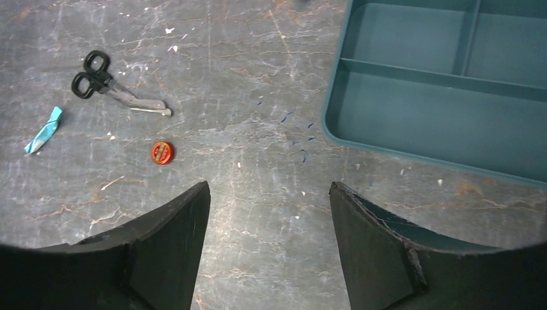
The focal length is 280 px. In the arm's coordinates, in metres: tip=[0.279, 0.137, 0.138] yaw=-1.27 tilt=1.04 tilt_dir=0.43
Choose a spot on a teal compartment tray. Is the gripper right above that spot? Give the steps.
Teal compartment tray: at (437, 92)
Going straight down, the gripper lands at: (298, 190)
Gap right in the picture ~ 0.132 m
Gap up in the picture ~ 0.090 m
Picture right, in the arm's axes = (cos(yaw), sin(yaw)) = (cos(-1.27), sin(-1.27)) = (0.296, -0.955)
Picture up, in the arm's axes = (-sin(yaw), cos(yaw)) = (0.955, 0.296)
Move = gap right * picture right + gap up * picture up = 0.132 * (0.296, -0.955) + 0.090 * (0.955, 0.296) = (0.125, -0.099) m
New position = tip + move = (0.279, 0.137) + (0.125, -0.099) = (0.404, 0.038) m
Length of the move = sqrt(0.125**2 + (-0.099)**2) = 0.159 m
Lined up (within 0.02 m)? 0.159 >= 0.02, so no
